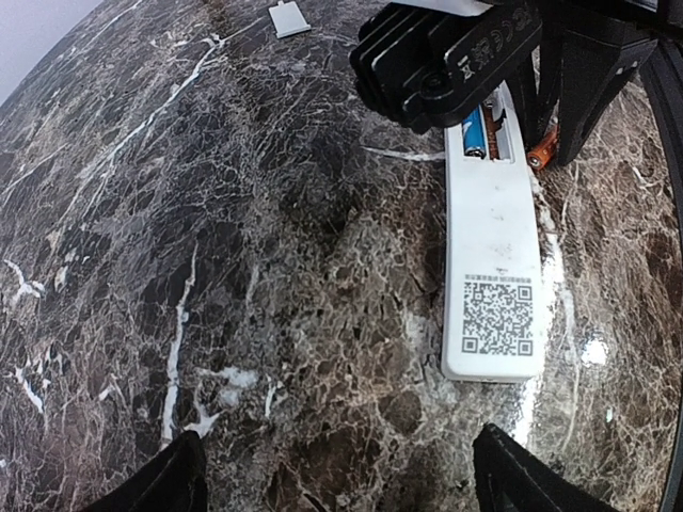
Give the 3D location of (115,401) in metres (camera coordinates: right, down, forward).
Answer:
(-0.102, 0.068, 0.143)

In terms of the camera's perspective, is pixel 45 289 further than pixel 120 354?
Yes

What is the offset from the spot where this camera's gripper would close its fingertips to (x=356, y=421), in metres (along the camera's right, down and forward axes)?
(0.007, 0.007, 0.035)

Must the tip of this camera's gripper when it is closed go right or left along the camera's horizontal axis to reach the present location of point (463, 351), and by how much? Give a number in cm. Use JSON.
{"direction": "right", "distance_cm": 4.0}

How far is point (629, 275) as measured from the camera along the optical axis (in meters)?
0.131

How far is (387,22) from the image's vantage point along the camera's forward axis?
7.4 cm

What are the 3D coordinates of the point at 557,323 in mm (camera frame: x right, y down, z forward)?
(93, 27, 130)

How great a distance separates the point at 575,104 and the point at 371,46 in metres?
0.099

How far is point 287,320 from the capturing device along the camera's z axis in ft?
0.488

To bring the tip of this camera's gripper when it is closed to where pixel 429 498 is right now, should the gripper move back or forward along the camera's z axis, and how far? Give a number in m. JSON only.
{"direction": "back", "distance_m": 0.032}

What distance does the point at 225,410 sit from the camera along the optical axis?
0.446ft

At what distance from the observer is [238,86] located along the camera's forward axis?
221 mm

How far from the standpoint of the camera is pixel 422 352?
135 millimetres

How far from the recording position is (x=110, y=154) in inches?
8.53

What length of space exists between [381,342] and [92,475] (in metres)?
0.153

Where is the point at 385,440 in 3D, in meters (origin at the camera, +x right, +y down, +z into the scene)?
(0.020, 0.067, 0.123)

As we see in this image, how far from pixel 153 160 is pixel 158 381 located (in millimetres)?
134

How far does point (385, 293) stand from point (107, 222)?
0.165 meters

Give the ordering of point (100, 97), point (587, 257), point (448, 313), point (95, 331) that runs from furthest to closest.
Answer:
point (100, 97) → point (95, 331) → point (587, 257) → point (448, 313)

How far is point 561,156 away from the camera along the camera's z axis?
0.150 m

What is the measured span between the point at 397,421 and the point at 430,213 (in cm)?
9.0

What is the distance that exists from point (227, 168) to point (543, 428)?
0.638 feet

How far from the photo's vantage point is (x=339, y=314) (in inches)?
5.78

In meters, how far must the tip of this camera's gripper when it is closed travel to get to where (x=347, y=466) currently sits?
0.037

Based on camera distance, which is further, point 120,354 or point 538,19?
point 120,354

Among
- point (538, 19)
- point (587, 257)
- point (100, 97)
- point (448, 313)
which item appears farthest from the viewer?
point (100, 97)

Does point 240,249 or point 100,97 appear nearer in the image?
point 240,249
